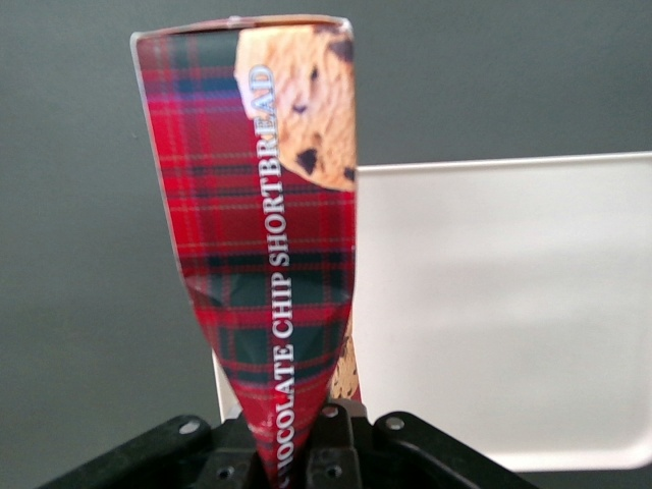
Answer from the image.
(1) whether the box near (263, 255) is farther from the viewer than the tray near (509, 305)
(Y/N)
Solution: N
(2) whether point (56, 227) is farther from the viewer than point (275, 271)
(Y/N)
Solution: Y
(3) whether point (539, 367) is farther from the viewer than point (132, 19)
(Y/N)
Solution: Y
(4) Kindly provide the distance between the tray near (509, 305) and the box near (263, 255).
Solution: 31.3 centimeters
